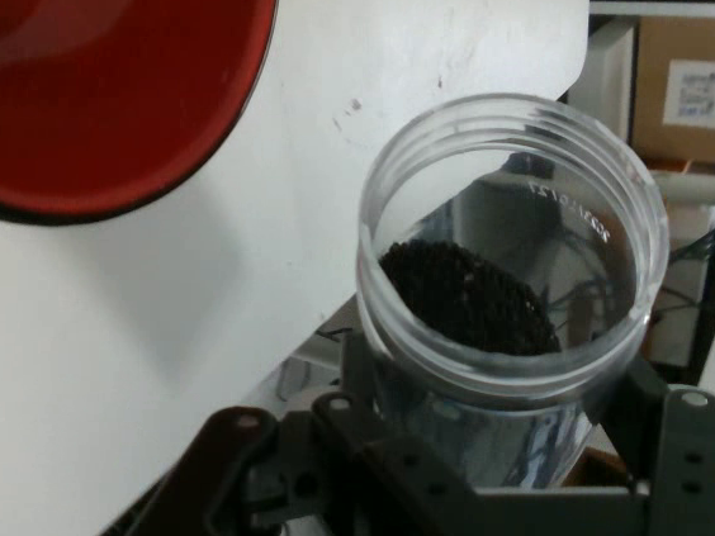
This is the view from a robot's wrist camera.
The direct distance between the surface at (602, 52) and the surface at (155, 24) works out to 936 millimetres.
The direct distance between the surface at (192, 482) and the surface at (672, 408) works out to 88 millimetres.
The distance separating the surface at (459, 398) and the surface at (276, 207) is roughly 219 millimetres.
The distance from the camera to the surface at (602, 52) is 1063 millimetres.
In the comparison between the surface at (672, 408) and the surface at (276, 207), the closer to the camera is the surface at (672, 408).
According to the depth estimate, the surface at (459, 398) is 159 millimetres from the camera.
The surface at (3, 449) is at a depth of 262 millimetres.
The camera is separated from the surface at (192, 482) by 120 millimetres.
